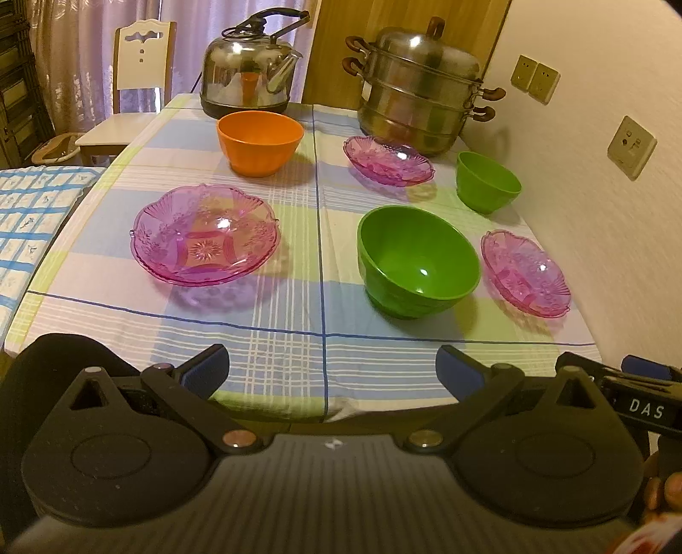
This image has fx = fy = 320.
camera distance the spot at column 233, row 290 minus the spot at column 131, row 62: -805 mm
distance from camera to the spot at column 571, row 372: 76 mm
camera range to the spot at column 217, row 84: 591 mm
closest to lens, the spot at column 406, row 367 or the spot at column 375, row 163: The spot at column 406, row 367
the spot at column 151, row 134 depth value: 558 mm
